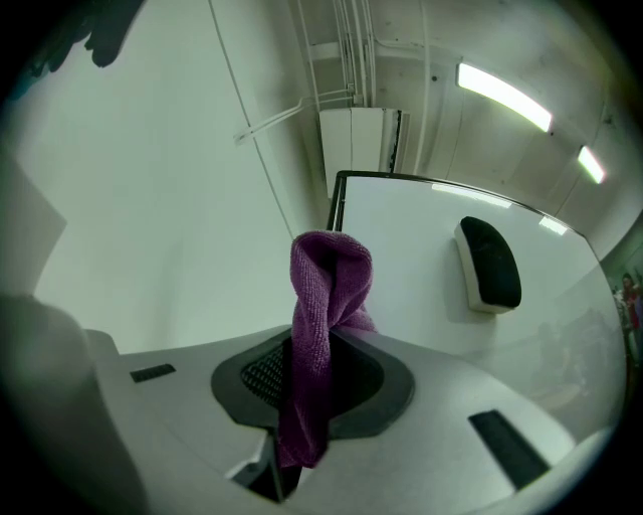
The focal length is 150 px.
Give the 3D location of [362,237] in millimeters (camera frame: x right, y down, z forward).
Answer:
(51, -20, 179)

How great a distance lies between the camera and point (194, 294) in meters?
0.404

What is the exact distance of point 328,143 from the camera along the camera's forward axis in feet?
3.878

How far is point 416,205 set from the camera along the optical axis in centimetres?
20.8

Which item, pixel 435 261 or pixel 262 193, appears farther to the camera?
pixel 262 193

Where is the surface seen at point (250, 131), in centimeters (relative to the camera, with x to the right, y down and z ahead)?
(-32.5, -58.2, 56.4)

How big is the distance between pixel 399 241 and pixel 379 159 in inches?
55.79

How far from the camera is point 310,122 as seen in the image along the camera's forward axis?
1.244 m

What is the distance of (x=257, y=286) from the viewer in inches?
30.16

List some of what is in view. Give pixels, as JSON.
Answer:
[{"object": "cloth", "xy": [323, 332]}]

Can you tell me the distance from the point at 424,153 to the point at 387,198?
2.093 metres

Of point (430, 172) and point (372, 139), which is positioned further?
point (430, 172)

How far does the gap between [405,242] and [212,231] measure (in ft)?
1.895

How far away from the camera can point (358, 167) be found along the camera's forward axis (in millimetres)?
1311

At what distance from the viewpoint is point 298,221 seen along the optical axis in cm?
135.2

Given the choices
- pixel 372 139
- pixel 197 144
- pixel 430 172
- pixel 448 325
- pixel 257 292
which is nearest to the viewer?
pixel 448 325

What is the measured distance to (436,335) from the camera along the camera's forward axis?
105 millimetres

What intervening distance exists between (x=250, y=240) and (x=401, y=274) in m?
0.698
